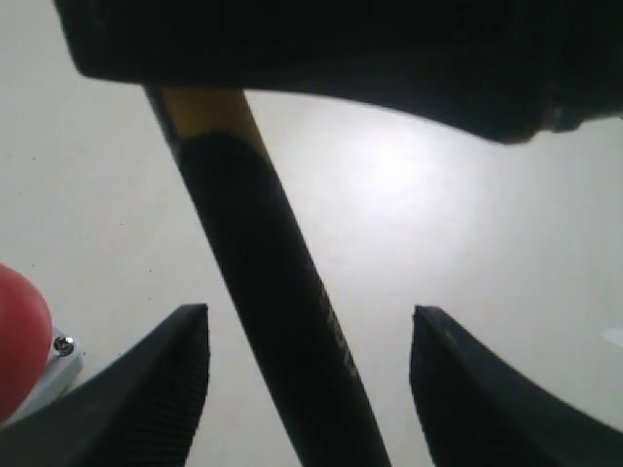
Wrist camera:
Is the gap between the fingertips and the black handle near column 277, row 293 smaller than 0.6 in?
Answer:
nope
